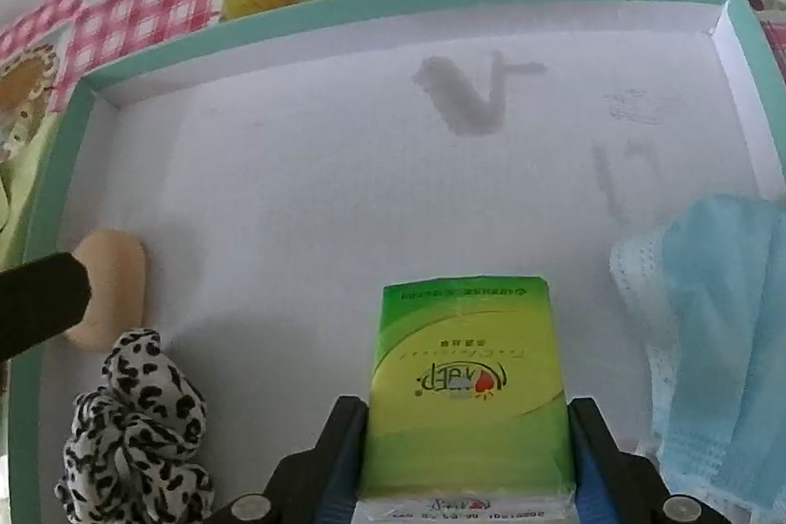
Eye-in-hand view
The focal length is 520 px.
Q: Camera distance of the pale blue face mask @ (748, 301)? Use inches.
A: 4.5 inches
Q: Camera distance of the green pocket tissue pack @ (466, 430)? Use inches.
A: 4.1 inches
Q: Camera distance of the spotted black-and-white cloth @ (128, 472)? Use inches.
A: 5.1 inches
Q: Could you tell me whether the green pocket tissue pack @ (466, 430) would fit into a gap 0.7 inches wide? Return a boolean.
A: false
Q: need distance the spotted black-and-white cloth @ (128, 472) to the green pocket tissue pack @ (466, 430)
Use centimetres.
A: 11.0 centimetres
